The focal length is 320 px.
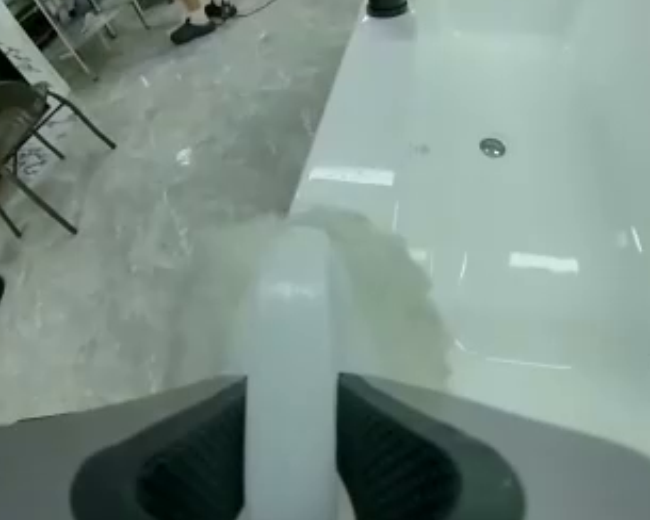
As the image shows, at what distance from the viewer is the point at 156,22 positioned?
1765 mm

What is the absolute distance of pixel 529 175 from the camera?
2.240 feet

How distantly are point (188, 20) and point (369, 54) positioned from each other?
185.1 centimetres

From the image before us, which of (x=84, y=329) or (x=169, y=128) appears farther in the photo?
(x=169, y=128)

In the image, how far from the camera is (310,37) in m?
1.280

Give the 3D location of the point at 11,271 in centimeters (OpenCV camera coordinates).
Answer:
(-126.7, 8.7, 98.2)

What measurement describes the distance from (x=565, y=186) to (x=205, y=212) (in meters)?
0.976

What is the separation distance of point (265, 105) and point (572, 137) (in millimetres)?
1005

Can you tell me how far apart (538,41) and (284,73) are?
965 millimetres

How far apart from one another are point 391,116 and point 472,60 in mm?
904

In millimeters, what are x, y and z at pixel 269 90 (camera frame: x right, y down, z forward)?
(-213, -664, 1145)

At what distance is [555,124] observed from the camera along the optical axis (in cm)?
72.6

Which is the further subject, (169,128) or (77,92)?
(77,92)

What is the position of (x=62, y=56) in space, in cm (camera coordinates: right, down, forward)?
(-162.3, -123.0, 138.5)

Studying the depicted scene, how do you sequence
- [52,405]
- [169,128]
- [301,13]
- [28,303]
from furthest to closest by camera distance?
1. [301,13]
2. [169,128]
3. [28,303]
4. [52,405]

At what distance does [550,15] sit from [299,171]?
1.014 meters

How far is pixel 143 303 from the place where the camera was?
33.01 inches

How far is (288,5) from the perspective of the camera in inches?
58.39

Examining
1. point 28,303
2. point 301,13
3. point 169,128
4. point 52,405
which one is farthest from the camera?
point 301,13

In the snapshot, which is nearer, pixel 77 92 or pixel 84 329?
pixel 84 329

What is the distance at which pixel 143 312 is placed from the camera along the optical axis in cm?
82.7

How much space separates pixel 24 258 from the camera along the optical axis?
99.8cm

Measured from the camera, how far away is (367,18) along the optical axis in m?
0.294
